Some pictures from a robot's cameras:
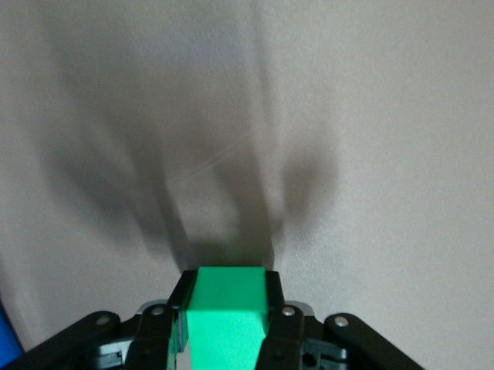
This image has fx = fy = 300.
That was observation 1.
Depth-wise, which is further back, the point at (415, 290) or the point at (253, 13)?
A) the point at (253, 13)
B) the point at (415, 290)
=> B
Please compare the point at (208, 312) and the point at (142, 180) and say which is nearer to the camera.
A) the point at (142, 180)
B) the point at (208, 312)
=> B
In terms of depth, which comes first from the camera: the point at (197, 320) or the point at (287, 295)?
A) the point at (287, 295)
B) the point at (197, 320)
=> B
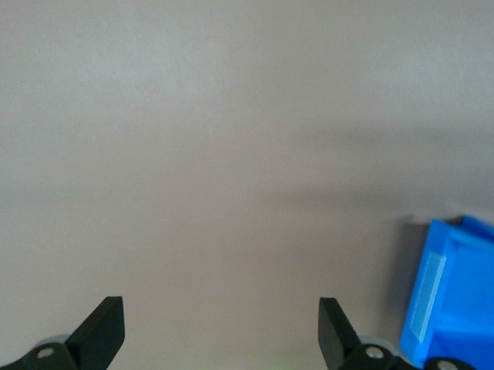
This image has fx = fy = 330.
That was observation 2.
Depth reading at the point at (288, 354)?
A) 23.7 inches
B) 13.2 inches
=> A
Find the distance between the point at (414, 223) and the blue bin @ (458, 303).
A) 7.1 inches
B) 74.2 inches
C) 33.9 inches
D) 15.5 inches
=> A
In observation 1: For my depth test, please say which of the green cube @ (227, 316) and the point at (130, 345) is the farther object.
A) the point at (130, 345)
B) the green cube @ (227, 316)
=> B
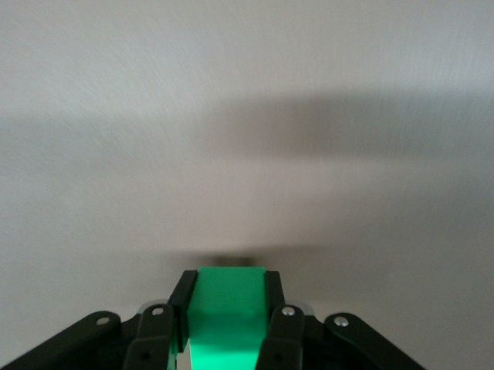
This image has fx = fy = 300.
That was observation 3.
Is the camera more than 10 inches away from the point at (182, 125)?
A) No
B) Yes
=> A
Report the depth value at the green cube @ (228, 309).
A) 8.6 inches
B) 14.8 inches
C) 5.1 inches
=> C
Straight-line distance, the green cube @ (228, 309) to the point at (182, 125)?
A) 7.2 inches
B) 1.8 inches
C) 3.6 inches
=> C
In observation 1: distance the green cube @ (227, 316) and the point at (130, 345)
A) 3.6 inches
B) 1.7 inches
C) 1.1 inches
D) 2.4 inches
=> B
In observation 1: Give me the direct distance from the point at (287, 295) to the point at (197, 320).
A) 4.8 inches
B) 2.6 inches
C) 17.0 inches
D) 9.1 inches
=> B
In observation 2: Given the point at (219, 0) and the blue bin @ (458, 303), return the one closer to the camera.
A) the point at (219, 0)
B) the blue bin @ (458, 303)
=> A
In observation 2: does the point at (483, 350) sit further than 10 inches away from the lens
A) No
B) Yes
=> B
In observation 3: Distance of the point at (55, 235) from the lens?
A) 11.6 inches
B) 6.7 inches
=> B
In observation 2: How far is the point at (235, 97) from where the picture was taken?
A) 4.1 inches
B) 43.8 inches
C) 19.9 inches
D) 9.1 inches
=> C
